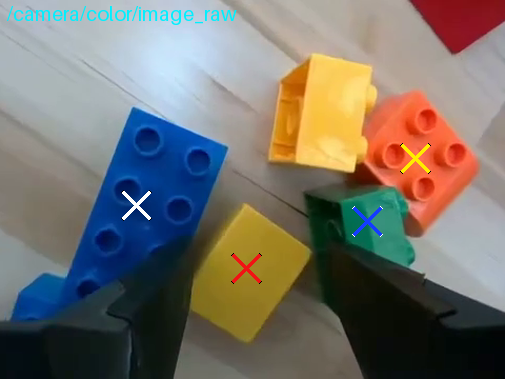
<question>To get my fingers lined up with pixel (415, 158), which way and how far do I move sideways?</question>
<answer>Right: 0.052 m.</answer>
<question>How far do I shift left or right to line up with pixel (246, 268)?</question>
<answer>Left: 0.006 m.</answer>
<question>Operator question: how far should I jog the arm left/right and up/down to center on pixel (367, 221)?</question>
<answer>Right: 0.032 m, up: 0.010 m.</answer>
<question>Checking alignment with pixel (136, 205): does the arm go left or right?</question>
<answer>Left.</answer>
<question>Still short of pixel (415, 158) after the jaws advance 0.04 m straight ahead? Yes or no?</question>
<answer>No.</answer>
